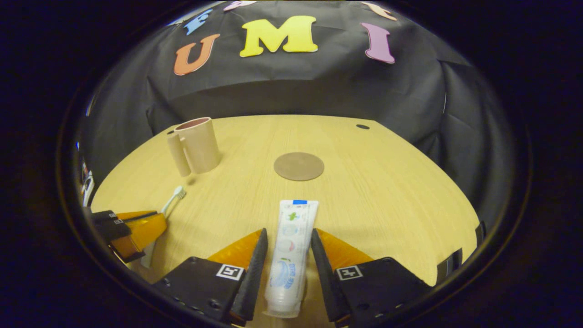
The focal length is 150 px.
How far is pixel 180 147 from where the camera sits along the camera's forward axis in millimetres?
174

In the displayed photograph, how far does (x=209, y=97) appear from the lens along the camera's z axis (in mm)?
558

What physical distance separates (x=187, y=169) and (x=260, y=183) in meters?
0.128

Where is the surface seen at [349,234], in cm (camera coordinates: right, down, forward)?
(6.6, 8.9, 14.6)

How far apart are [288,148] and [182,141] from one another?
222 mm

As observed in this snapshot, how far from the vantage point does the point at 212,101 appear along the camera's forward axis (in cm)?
57.3

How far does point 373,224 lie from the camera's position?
154mm

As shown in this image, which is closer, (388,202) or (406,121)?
(388,202)

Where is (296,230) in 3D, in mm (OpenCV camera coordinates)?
(4, 77, 145)

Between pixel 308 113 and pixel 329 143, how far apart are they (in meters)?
0.331

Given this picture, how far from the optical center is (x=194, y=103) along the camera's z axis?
57.3 centimetres

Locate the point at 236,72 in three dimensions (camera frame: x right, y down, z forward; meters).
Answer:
(-0.256, -0.493, 0.483)

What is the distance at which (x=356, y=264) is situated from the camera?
6.8 centimetres

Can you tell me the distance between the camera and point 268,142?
35.2 cm

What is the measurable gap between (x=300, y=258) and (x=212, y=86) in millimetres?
798

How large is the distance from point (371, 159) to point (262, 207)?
0.254m

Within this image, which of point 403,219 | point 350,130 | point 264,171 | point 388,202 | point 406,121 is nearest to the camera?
point 403,219

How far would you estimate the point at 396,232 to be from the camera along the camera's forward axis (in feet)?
0.453

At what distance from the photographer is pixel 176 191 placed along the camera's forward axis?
0.584 ft

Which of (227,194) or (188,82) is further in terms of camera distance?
(188,82)

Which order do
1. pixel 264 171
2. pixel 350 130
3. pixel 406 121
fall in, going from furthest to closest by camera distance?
pixel 406 121 → pixel 350 130 → pixel 264 171

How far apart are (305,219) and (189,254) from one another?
0.152 m

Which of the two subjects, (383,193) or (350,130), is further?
(350,130)
